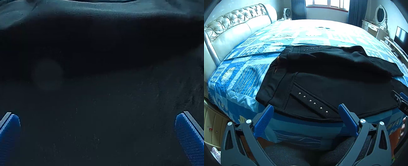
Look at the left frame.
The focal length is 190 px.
1. Can you tell how far the point at [113, 21] is from the camera?
Options: 17.7 in | 8.4 in | 37.3 in | 78.2 in
8.4 in
2. closest to cam between the point at [137, 15] and the point at [171, 83]?
Options: the point at [137, 15] | the point at [171, 83]
the point at [171, 83]
3. From the camera, how far is the pants @ [112, 85]?
Options: 16.6 in | 7.7 in | 3.6 in
7.7 in
4. How far is the point at [84, 111] from me, looking through this camera?
Options: 7.1 in | 4.2 in
7.1 in
5. The point at [153, 0] and the point at [91, 61]: which one is nearer to the camera?
Options: the point at [91, 61] | the point at [153, 0]
the point at [91, 61]
6. How far would I have to move to get from the pants @ [112, 85] to the point at [171, 83] in a straight line?
Options: 2.4 in | 3.5 in | 1.7 in
2.4 in
7. How far from the camera would you say the point at [134, 148] is?
Options: 11.8 in | 6.1 in | 22.8 in | 44.2 in
6.1 in
8. Quick check: how far is the point at [113, 21] from the point at [91, 61]?
Options: 2.1 in | 3.6 in | 1.2 in
2.1 in
